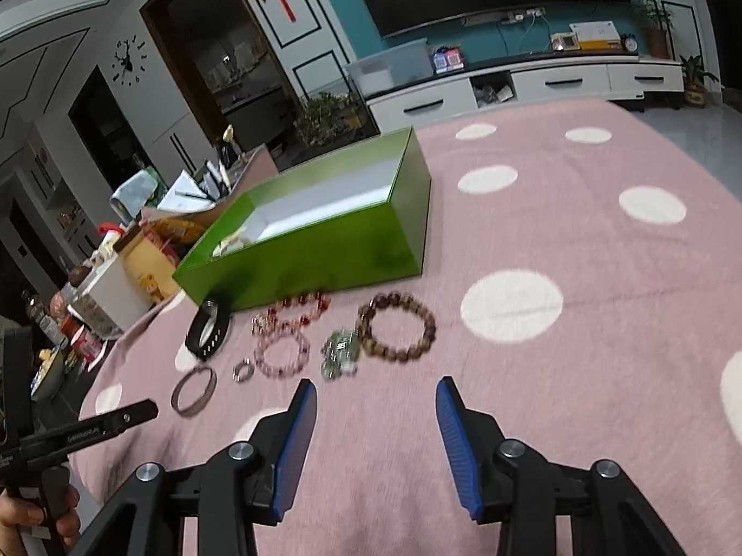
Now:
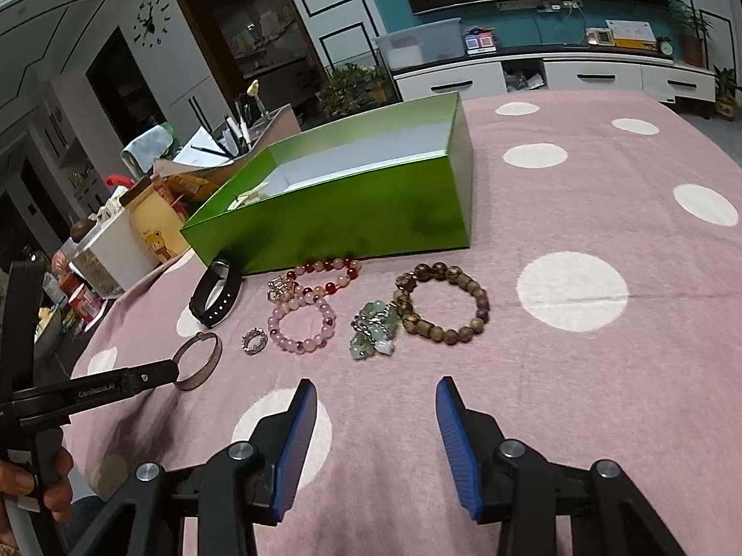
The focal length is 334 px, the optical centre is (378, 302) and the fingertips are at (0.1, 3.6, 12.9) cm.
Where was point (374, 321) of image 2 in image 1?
[340, 346]
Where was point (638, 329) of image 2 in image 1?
[571, 334]
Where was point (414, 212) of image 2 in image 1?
[372, 248]
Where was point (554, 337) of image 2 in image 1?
[491, 348]
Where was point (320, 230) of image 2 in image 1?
[295, 269]
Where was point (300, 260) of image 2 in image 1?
[279, 297]
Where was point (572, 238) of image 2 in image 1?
[514, 256]
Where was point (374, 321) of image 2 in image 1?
[339, 347]
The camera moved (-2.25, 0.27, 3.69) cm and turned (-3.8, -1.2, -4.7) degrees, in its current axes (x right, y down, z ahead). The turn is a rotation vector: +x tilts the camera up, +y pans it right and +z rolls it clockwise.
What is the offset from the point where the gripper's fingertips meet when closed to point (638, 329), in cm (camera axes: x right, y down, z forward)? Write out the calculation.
Match in image 1: (571, 334)
Lens distortion: too large to triangulate
Depth ~ 14.2 cm
Right of the camera ~ 14.4 cm
Down from the camera ~ 1.5 cm
Offset = (right, down, depth) - fingertips = (14.4, 1.5, 14.2) - (0.1, 3.6, 12.9) = (14.3, -2.1, 1.3) cm
Is that point where the fingertips would close? no
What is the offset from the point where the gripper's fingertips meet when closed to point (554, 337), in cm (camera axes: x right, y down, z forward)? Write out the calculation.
Match in image 1: (491, 348)
Lens distortion: too large to triangulate
Depth ~ 16.1 cm
Right of the camera ~ 9.5 cm
Down from the camera ~ 1.9 cm
Offset = (right, down, depth) - fingertips = (9.5, 1.9, 16.1) - (0.1, 3.6, 12.9) = (9.4, -1.7, 3.2) cm
Is that point where the fingertips would close? no
